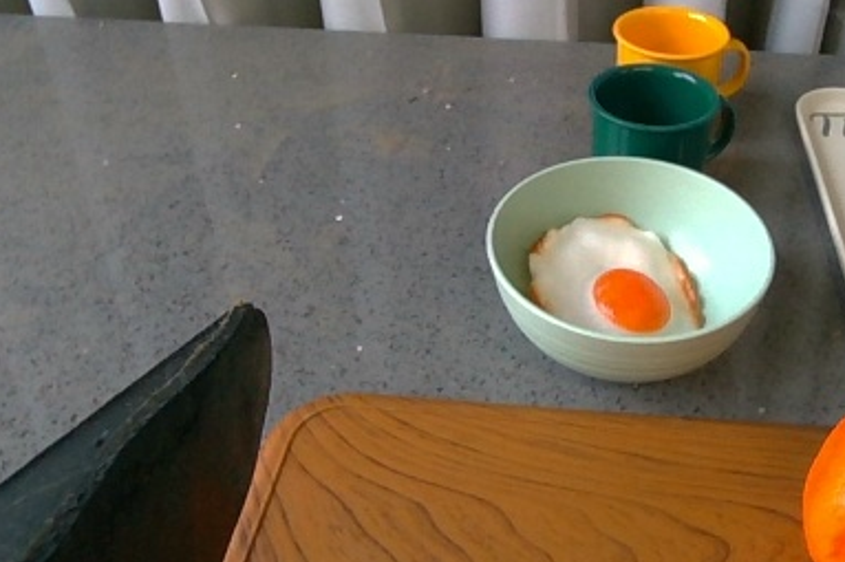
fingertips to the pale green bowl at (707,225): 0.35m
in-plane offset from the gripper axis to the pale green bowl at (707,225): 0.08m right; 0.18m down
